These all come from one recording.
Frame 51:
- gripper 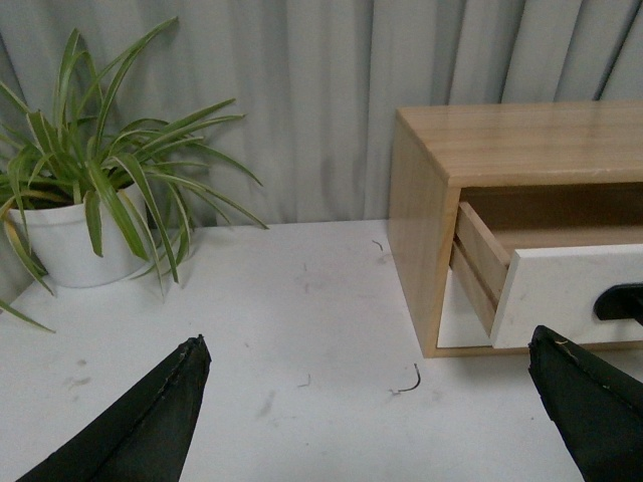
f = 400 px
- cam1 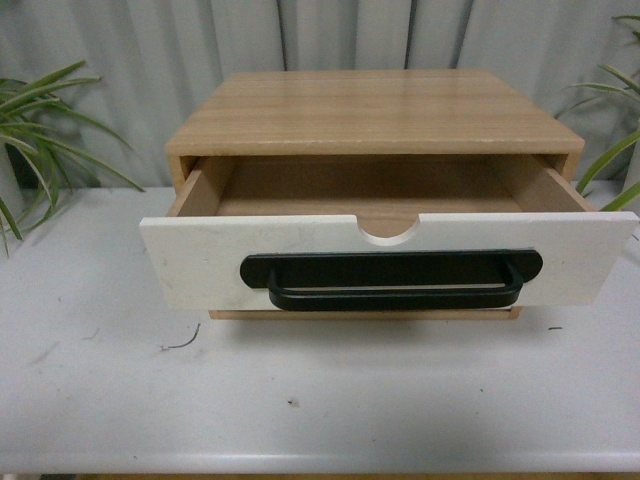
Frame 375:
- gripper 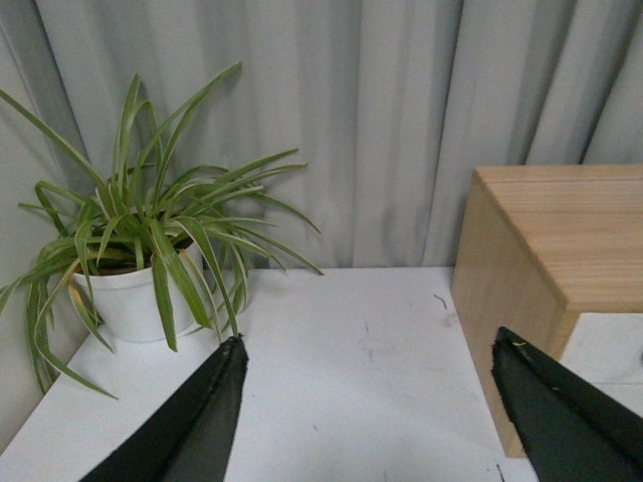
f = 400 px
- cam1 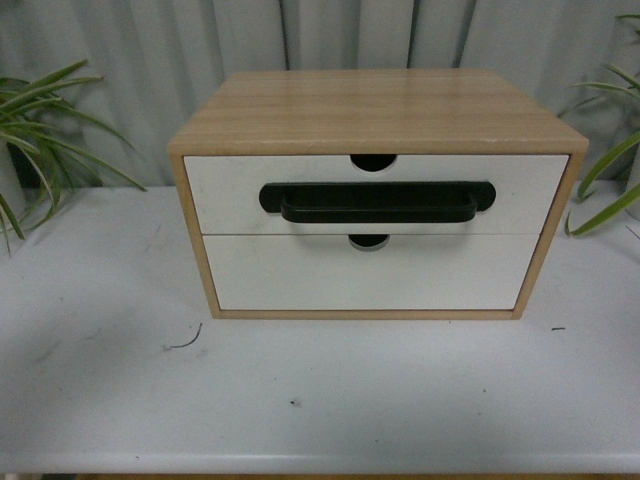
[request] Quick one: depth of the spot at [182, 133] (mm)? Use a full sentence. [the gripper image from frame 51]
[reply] The camera is separated from the spot at [182, 133] by 574 mm.
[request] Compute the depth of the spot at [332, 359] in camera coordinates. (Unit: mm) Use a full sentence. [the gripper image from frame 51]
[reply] The spot at [332, 359] lies at roughly 435 mm from the camera.
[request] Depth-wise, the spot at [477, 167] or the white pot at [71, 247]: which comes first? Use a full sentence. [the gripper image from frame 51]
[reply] Measured from the camera, the closer of the spot at [477, 167] and the white pot at [71, 247] is the spot at [477, 167].
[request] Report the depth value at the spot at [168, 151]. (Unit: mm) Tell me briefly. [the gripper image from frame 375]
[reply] The scene depth at the spot at [168, 151] is 518 mm.
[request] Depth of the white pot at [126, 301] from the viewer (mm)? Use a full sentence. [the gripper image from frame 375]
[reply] The distance between the lens and the white pot at [126, 301] is 485 mm.
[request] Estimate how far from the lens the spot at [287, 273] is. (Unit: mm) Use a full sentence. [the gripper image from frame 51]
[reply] The estimated depth of the spot at [287, 273] from the camera is 574 mm.
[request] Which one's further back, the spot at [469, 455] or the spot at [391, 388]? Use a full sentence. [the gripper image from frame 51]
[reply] For the spot at [469, 455] versus the spot at [391, 388], the deeper object is the spot at [391, 388].
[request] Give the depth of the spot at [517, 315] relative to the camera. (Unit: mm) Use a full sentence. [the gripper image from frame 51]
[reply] Looking through the camera, the spot at [517, 315] is about 268 mm away.
